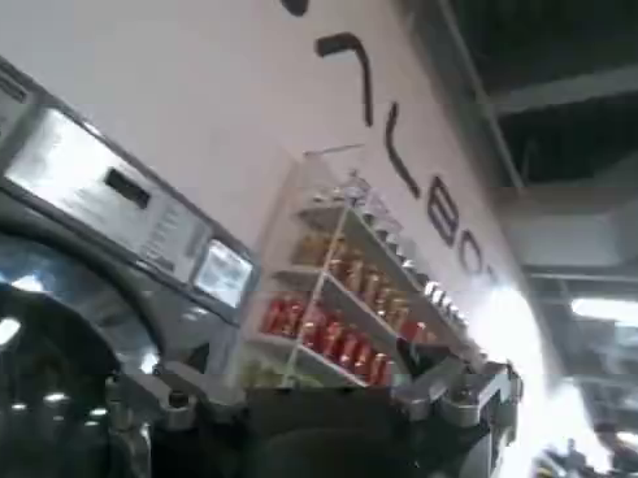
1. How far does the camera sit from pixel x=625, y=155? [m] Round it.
2.7 m.
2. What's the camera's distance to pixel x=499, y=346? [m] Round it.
That's 3.2 m.
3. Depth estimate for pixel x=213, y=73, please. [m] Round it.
1.3 m or so.
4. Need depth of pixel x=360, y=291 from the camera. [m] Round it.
The camera is 1.6 m from pixel x=360, y=291.
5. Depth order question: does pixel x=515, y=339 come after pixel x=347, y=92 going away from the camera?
Yes
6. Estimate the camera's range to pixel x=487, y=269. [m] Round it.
About 3.0 m from the camera.
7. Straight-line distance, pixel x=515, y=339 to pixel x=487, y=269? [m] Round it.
Somewhere around 0.8 m.
